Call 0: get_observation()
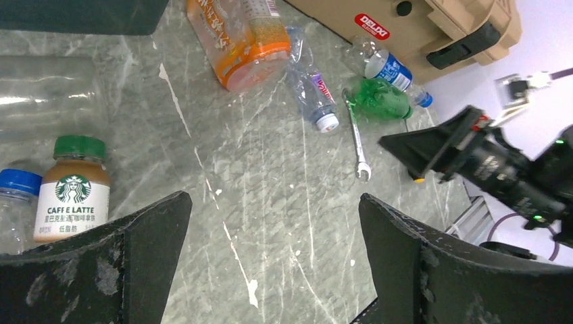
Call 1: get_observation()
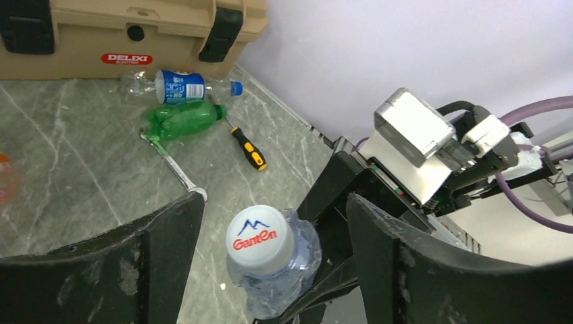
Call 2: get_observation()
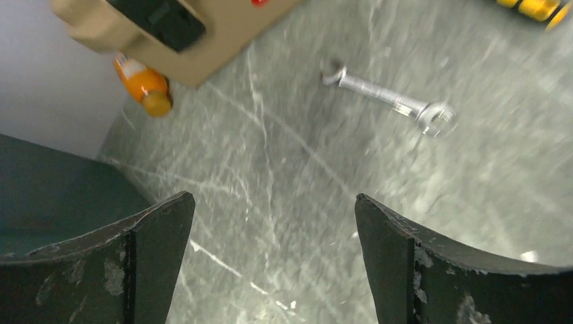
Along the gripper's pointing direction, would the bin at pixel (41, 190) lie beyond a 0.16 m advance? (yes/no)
no

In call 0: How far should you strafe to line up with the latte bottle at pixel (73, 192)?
left by 0.174 m

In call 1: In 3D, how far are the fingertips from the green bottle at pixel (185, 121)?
0.403 m

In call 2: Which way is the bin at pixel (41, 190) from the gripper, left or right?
left

